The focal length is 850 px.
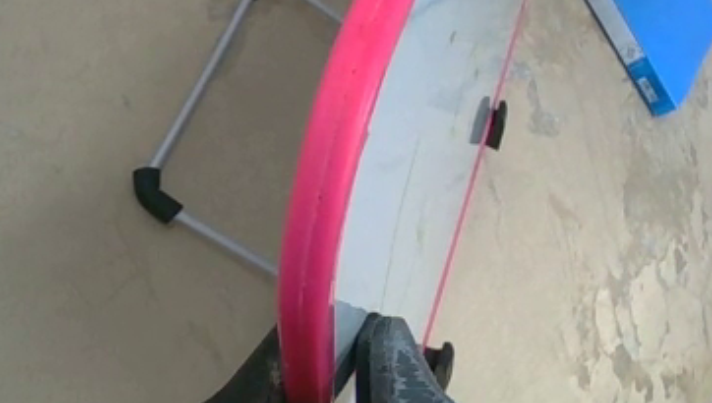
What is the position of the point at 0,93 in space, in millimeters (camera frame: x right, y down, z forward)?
(-137, -42, 331)

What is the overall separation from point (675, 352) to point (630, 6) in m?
0.272

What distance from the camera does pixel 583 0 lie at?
0.650m

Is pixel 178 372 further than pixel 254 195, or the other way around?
pixel 254 195

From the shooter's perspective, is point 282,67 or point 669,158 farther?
point 669,158

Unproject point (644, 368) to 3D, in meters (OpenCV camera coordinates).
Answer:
(0.195, 0.113, 0.563)

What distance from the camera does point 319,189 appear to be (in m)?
0.093

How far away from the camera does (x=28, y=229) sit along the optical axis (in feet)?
1.060

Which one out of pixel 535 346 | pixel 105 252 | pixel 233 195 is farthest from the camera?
pixel 535 346

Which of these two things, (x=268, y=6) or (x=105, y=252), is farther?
(x=268, y=6)

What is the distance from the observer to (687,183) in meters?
0.679

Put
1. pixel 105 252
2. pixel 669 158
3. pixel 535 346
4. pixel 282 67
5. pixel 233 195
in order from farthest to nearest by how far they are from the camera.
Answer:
pixel 669 158 → pixel 535 346 → pixel 282 67 → pixel 233 195 → pixel 105 252

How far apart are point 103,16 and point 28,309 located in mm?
133

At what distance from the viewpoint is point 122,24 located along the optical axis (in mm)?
375

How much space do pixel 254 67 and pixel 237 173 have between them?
0.059 metres

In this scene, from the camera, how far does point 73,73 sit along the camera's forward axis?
0.354 metres

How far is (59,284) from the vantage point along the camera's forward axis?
0.325 metres

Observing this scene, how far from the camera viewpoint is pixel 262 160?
404 millimetres

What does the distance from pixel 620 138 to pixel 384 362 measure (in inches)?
21.60

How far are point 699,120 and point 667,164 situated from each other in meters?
0.092

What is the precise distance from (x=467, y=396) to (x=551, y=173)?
0.585ft

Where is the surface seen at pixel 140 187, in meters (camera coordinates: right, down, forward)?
(-0.089, -0.006, 0.354)

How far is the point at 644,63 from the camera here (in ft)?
2.158
